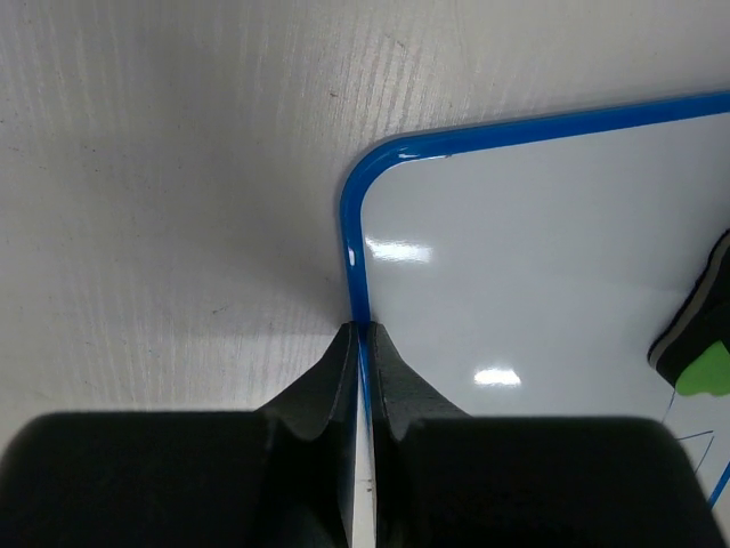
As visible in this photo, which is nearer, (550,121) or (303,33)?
(303,33)

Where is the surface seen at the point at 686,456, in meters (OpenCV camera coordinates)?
(0.023, 0.013, 0.032)

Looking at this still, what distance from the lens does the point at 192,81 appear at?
0.105 m

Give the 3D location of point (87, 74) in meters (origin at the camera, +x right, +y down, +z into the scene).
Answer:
(-0.064, -0.047, 0.101)

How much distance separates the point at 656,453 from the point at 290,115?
106mm

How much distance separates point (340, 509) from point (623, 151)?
131 mm

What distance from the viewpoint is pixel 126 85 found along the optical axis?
0.103 metres

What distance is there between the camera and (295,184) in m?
0.123

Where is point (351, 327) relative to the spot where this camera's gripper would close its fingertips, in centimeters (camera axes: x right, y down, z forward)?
(-0.3, -0.3, -1.1)

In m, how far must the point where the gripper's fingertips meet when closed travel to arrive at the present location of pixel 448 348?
0.035

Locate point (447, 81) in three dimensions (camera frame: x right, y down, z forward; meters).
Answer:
(0.021, -0.052, 0.117)

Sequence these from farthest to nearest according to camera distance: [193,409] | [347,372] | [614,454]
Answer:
[193,409], [347,372], [614,454]

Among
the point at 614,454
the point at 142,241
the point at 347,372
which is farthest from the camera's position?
the point at 142,241

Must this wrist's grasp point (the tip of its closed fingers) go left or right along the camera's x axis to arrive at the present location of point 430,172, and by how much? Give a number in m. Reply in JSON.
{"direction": "right", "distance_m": 0.020}

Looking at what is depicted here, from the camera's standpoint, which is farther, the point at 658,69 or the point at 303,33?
the point at 658,69

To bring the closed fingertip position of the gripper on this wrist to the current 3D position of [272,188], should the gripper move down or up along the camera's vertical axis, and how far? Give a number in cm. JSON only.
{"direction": "up", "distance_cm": 4.2}

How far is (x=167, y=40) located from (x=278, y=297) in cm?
7.3

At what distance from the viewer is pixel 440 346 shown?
16.2 centimetres

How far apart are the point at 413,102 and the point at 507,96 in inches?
1.05

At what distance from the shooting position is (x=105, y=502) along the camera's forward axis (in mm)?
30

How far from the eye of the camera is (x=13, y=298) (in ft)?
0.404

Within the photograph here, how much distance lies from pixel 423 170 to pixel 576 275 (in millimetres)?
72

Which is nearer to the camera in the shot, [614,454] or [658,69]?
[614,454]

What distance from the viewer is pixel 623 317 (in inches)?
6.84

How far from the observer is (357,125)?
118 millimetres

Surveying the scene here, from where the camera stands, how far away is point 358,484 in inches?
7.64

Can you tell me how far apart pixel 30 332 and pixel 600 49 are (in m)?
0.180
